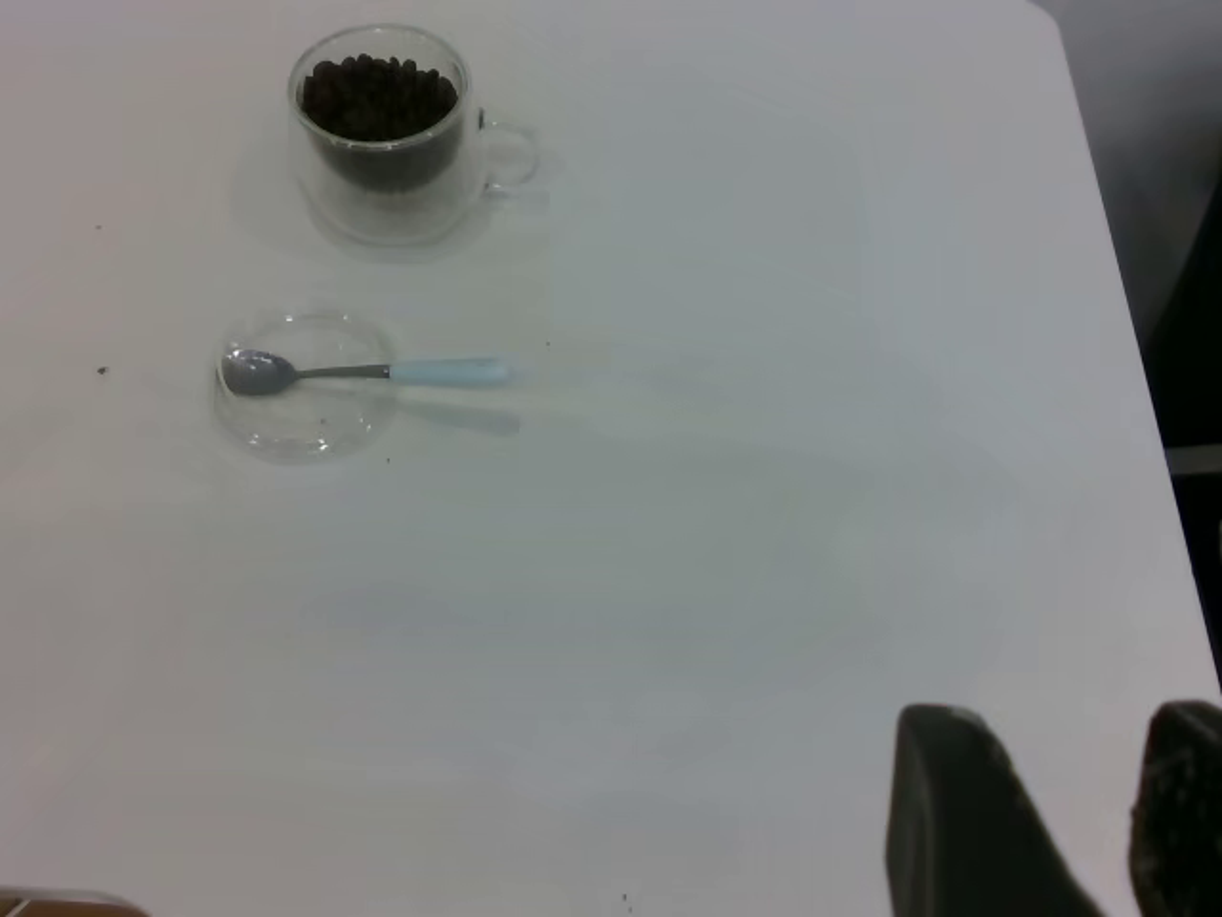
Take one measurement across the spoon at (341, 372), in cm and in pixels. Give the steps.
True size ≈ 13.5 cm
Endpoints: (222, 372), (508, 372)
Size in pixels = 508 - 222 = 286 px
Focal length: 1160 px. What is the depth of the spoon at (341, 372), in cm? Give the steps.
Depth = focal length * true size / size in pixels = 1160 * 13.5 / 286 = 54.8 cm
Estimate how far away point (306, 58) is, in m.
0.577
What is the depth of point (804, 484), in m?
0.543
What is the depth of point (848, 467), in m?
0.549
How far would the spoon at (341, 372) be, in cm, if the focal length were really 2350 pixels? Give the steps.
Depth = focal length * true size / size in pixels = 2350 * 13.5 / 286 = 110.9 cm
